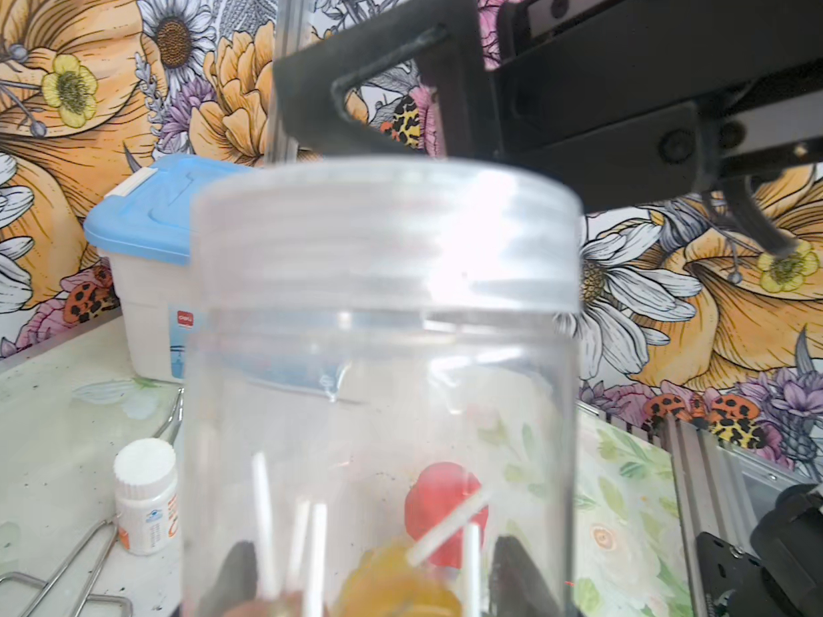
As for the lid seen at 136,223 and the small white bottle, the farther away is the lid.
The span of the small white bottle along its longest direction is 9.1 cm.
